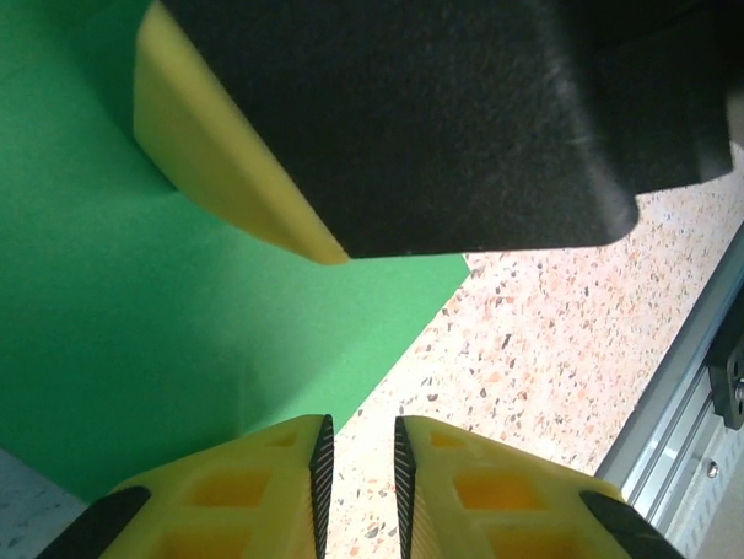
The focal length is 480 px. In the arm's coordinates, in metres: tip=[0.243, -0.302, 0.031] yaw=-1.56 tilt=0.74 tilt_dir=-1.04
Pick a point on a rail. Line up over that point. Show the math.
Rail: pixel (689, 388)
Spot straight below the gripper: (308, 404)
Gap right in the image ≈ 0.243 m
Gap up in the image ≈ -0.057 m (measured parallel to the ground, though from here the point appears above the landing spot)
Image right, in the arm's axes = (cos(yaw), sin(yaw)) = (cos(-1.56), sin(-1.56)) = (0.011, -1.000)
Image up, in the arm's axes = (-sin(yaw), cos(yaw)) = (1.000, 0.011)
Move = gap right × image right + gap up × image up = 0.243 × (0.011, -1.000) + (-0.057) × (1.000, 0.011) = (-0.054, -0.244) m
New position = tip + move = (0.243, -0.302) + (-0.054, -0.244) = (0.189, -0.546) m
Length of the move = √((-0.054)² + (-0.244)²) = 0.250 m
Lined up to begin with (within 0.02 m)? 0.250 ≥ 0.02, so no
